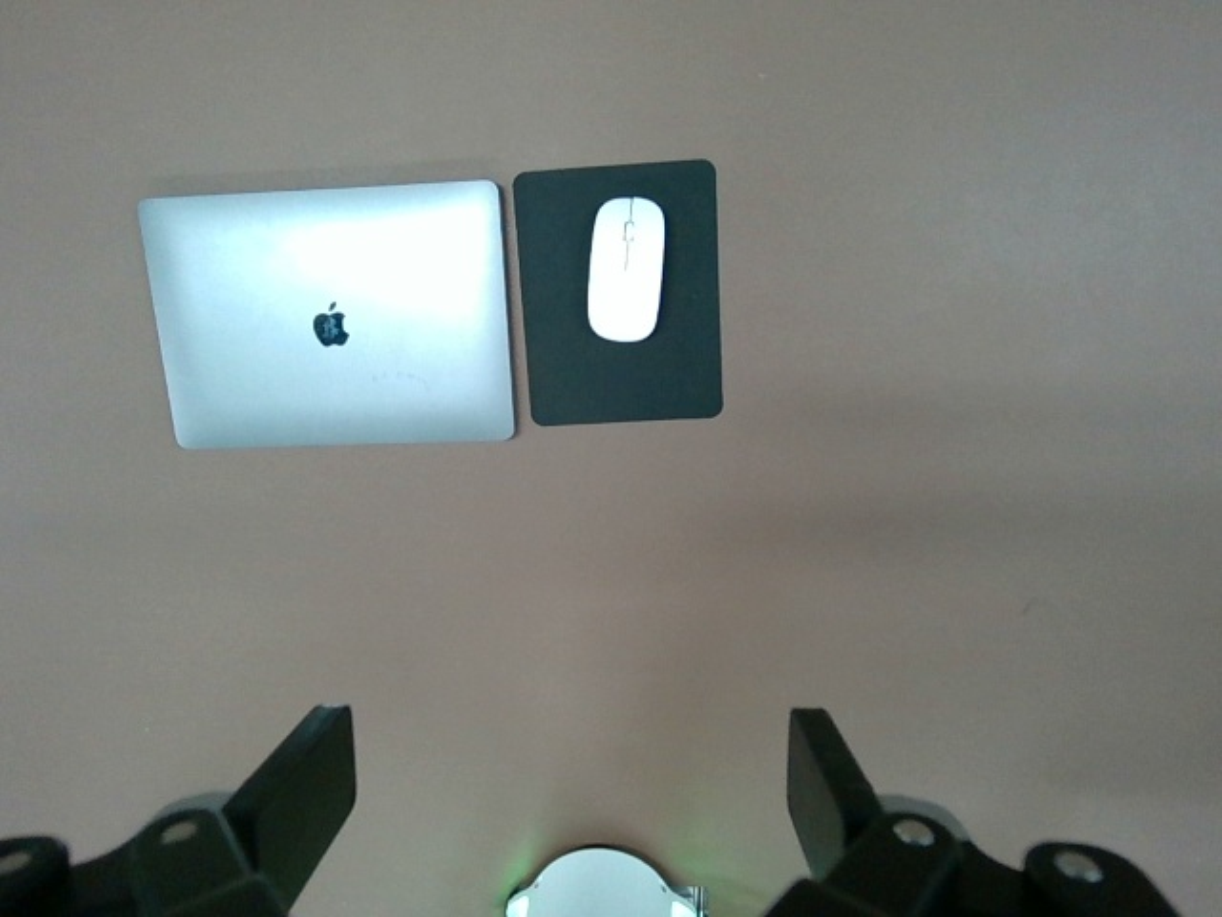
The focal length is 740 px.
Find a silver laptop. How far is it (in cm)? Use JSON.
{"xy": [329, 316], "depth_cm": 62.1}
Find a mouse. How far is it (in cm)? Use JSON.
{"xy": [631, 224], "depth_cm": 58.7}
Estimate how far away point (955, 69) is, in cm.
56.6
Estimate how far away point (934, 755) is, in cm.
69.3
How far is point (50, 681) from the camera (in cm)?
71.6
